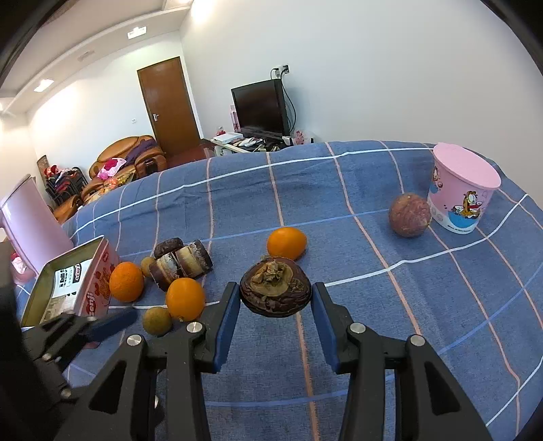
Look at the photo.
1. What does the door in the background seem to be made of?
It seems to be made of wood.
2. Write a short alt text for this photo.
A black gripper holds a dark round object above a striped blue cloth with orange fruit, a box and a pink cup on it.
3. Where along the depth axis is the blue tablecloth at <390, 317>, counting from the camera (cm)? A rough figure will do. Number only.
14
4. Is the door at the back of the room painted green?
No, it's brown.
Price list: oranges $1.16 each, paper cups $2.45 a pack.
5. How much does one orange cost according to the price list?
One orange costs $1.16.
